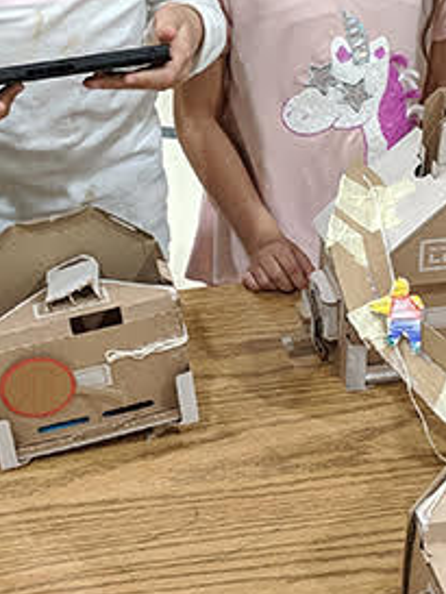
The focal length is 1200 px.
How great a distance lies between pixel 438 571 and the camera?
0.82 meters

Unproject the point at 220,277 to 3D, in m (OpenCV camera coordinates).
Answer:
(0.00, -0.03, 1.60)

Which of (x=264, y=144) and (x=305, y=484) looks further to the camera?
(x=264, y=144)

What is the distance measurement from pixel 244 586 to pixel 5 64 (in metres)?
0.55

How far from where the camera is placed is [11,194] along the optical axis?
4.26 feet

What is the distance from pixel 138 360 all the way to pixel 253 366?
0.55ft

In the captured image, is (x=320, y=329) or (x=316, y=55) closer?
(x=320, y=329)

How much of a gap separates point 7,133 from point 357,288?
42 cm

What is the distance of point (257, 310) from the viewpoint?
4.01 ft

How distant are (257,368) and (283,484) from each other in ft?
0.45

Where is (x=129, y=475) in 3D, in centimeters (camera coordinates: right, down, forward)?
(-8, 15, 106)

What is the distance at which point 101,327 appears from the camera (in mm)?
992

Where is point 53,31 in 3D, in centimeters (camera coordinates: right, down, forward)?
(-17, -26, 118)

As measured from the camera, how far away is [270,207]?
1435 millimetres

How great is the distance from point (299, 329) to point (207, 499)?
225 millimetres

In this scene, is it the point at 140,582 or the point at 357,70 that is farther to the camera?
the point at 357,70

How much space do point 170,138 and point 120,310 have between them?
189 centimetres

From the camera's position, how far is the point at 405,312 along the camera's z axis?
1026 mm

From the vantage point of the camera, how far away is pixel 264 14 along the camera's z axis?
1.33 meters

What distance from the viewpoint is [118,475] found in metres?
1.06

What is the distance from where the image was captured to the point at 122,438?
1.09 m
